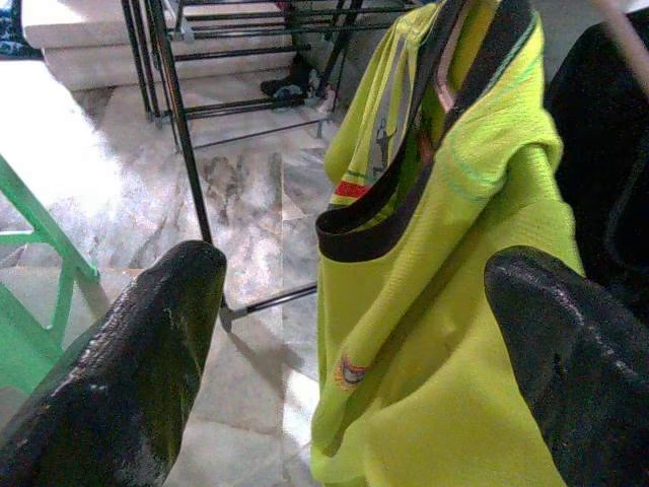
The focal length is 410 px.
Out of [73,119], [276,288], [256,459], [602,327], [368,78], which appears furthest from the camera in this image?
[73,119]

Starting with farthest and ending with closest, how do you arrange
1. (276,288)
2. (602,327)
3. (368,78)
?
1. (276,288)
2. (368,78)
3. (602,327)

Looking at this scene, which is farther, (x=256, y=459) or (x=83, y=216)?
(x=83, y=216)

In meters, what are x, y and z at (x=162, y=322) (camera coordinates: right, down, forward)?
(-0.027, 0.013, 0.067)

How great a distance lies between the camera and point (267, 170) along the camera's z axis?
1145 millimetres

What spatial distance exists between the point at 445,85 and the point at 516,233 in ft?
0.363

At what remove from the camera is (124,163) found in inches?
43.55

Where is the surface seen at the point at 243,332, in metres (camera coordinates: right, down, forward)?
(-0.173, 0.180, 0.842)

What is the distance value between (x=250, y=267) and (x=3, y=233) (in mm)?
482

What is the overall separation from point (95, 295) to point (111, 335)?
922 mm

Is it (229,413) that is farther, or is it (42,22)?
(42,22)

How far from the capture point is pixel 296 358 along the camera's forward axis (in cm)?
81.9

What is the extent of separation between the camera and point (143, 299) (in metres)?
0.069

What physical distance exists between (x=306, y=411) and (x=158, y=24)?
0.680 m

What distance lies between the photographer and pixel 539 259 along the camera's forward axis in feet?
0.286

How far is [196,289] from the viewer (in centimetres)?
8.1

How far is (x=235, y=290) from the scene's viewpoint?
903 millimetres

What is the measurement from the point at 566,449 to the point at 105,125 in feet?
4.533

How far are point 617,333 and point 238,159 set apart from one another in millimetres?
1173

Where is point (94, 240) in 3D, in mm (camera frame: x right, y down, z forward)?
(-537, -7, 943)

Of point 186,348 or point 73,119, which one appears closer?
point 186,348

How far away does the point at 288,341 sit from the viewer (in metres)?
0.838

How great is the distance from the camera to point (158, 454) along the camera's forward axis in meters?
0.069
